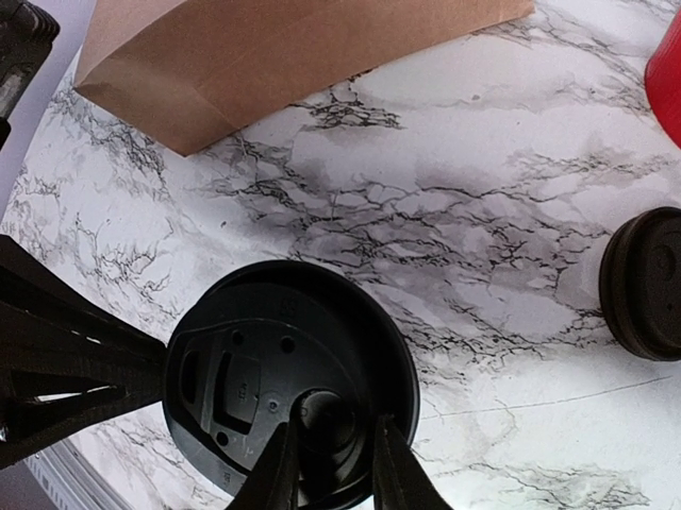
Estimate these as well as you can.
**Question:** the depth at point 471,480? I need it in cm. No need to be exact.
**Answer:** 18 centimetres

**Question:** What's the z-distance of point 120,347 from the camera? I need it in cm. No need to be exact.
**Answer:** 11 centimetres

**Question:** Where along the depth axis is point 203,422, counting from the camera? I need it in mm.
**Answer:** 108 millimetres

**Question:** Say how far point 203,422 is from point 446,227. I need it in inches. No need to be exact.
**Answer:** 7 inches

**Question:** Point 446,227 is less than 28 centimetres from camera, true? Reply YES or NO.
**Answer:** YES

